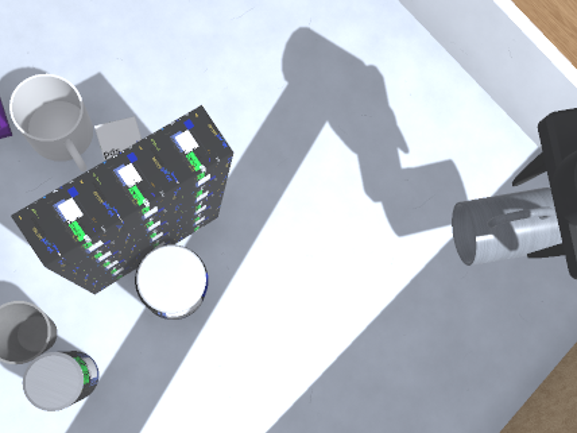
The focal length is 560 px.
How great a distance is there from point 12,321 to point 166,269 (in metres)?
0.22

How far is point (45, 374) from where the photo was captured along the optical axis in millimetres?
599

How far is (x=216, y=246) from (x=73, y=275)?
0.25 metres

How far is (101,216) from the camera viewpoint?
1.638 ft

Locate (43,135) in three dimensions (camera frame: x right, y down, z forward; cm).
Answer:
(-34.0, -11.1, 77.8)

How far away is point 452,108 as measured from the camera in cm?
90.7

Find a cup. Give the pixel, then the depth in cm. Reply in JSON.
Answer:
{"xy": [19, 332], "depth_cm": 71.3}

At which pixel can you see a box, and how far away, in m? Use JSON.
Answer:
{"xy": [131, 204], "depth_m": 0.507}

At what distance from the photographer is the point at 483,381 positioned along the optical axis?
81.6 centimetres

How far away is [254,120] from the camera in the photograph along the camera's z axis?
2.765ft

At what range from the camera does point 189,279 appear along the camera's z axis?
662 millimetres

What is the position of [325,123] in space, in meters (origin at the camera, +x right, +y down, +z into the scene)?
(0.055, -0.137, 0.862)

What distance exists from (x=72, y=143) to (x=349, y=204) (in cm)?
39.5

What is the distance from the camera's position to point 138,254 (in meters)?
0.68

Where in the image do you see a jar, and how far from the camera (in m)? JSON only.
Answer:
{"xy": [171, 281], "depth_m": 0.658}

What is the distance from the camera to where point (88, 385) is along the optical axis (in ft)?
2.10
